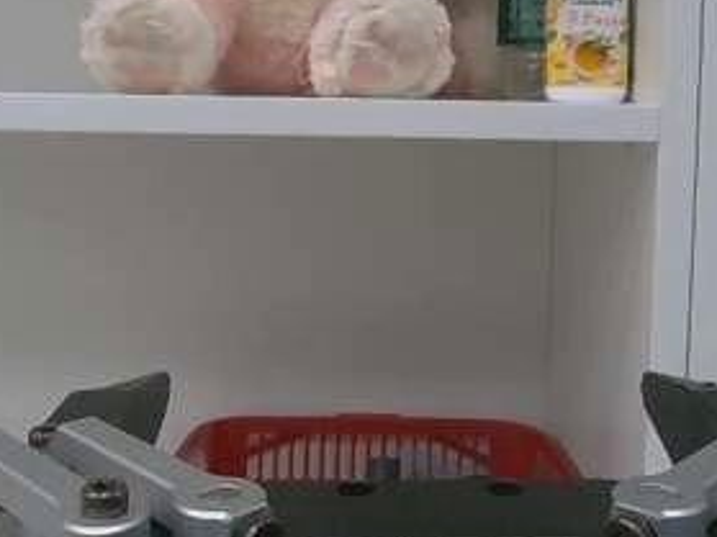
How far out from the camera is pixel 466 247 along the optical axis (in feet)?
2.427

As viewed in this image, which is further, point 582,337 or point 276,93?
point 582,337

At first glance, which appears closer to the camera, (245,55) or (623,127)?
(623,127)

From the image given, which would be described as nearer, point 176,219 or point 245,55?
point 245,55

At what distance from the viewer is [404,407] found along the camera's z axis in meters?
0.759

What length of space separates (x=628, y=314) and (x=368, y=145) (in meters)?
0.252

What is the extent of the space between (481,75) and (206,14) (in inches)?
7.71

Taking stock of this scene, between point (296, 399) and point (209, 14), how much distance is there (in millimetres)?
337

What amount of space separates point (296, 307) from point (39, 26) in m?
0.273

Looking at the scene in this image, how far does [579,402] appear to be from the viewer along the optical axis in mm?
655

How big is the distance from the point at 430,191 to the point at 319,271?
99mm

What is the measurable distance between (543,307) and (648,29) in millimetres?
287

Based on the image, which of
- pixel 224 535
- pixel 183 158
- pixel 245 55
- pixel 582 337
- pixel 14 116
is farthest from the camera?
pixel 183 158

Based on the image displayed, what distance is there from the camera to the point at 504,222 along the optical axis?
0.737m

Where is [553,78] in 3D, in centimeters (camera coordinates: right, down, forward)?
(10.3, -10.1, 52.9)

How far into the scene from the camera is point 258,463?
2.433 feet

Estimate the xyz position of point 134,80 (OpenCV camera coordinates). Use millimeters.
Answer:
(-115, -96, 511)

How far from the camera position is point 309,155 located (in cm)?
72.6

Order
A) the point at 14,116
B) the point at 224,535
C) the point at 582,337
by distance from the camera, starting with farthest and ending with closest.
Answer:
the point at 582,337 > the point at 14,116 > the point at 224,535

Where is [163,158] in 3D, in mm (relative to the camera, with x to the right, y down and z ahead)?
(-140, -80, 724)

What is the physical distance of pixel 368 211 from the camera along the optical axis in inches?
28.89

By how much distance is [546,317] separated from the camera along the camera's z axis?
0.750 metres

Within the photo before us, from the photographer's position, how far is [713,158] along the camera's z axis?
488 mm
